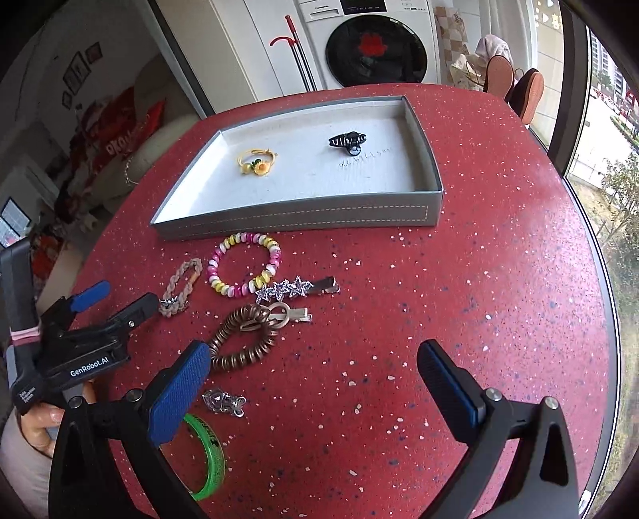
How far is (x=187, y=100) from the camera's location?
1.036 meters

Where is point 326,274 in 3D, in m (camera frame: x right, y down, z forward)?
(0.010, 0.001, 0.181)

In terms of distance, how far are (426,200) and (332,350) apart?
4.76 inches

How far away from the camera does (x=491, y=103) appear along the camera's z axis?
26.5cm

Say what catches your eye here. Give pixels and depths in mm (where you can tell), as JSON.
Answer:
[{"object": "braided tan bracelet", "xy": [182, 288]}, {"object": "round red speckled table", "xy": [499, 260], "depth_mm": 145}, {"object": "star hair clip", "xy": [298, 288], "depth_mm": 170}, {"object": "yellow flower hair tie", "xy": [256, 162]}, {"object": "pink-yellow bead bracelet", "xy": [244, 264]}, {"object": "silver clip", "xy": [290, 313], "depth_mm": 162}]

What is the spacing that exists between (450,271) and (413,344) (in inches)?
2.35

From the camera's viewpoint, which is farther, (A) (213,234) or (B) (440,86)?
(B) (440,86)

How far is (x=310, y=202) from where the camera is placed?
6.98 inches

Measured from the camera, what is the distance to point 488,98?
277mm

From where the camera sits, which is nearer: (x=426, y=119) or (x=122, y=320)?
(x=122, y=320)

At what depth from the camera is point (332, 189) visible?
0.222m

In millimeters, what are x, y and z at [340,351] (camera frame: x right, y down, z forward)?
(17, 50, 149)

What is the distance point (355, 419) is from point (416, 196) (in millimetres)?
150

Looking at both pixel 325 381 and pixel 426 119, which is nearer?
pixel 325 381

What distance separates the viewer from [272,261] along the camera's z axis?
7.51 inches

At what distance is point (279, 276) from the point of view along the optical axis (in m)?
0.191

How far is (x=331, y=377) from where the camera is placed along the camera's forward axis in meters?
0.141

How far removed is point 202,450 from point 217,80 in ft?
4.326
